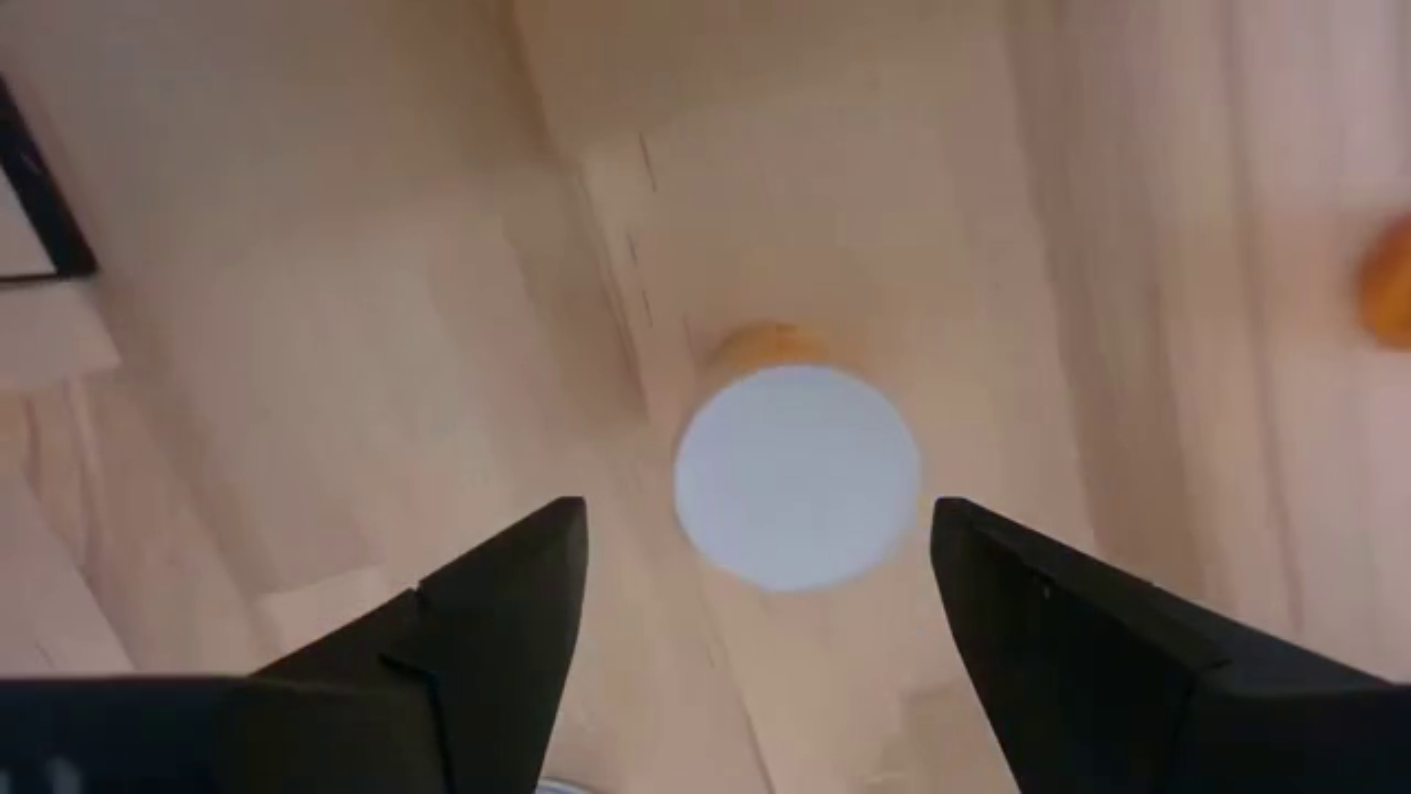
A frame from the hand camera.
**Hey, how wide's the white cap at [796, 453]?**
~4.5 centimeters

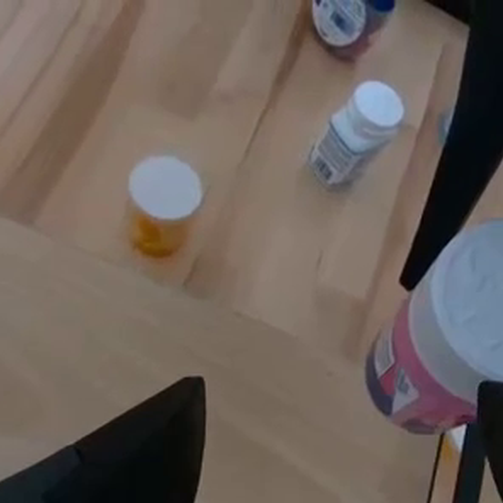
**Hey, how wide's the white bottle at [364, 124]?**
~4.3 centimeters

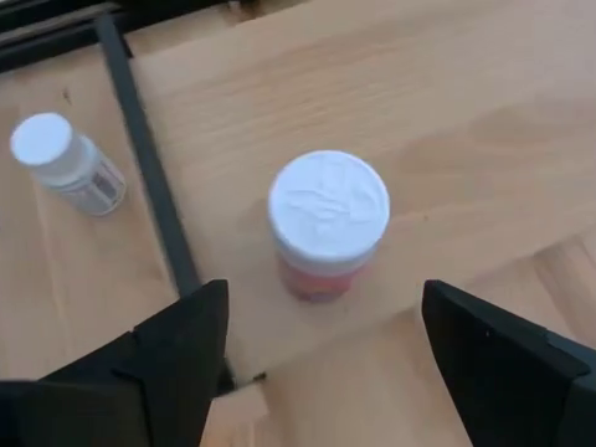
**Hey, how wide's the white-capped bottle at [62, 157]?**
~4.9 centimeters

